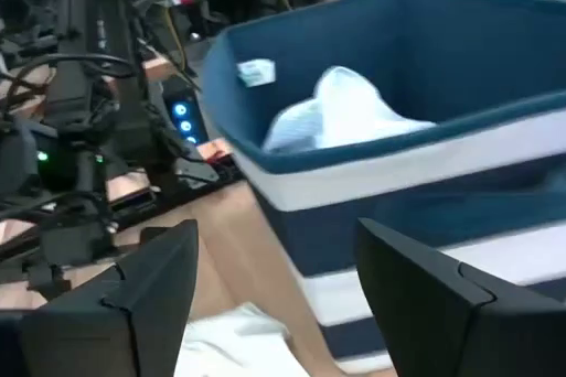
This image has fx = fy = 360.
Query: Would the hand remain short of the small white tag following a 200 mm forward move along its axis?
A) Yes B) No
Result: A)
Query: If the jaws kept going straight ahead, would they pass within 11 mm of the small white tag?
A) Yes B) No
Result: B)
